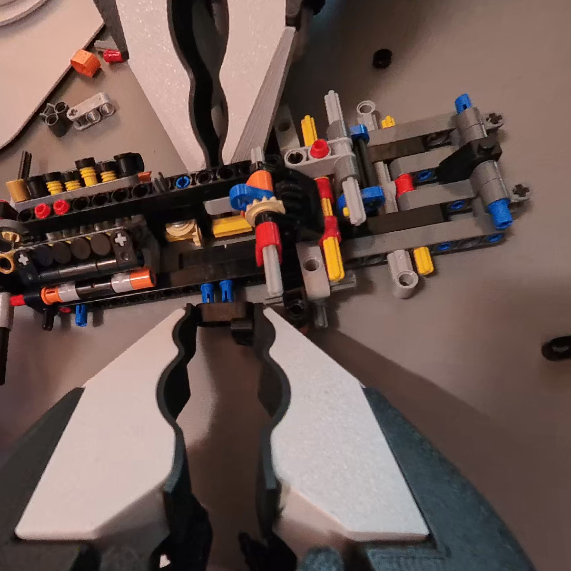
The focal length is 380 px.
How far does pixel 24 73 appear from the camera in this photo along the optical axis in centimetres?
21.9

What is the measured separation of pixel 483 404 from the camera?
0.138 metres

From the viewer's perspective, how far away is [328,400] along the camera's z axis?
89 millimetres

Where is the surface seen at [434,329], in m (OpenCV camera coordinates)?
(0.052, 0.019, 0.150)

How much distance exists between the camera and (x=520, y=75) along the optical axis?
0.191m

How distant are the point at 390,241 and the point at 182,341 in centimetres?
8.7

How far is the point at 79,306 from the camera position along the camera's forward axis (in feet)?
0.498

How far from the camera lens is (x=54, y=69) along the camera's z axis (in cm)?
21.7

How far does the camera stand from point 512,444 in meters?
0.132

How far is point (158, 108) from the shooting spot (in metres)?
0.150

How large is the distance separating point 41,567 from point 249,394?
0.099m

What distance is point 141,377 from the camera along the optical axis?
9.0 centimetres

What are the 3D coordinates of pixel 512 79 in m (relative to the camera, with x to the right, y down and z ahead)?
(0.089, -0.079, 0.191)

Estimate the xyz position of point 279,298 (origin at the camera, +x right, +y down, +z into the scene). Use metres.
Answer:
(-0.004, 0.007, 0.137)
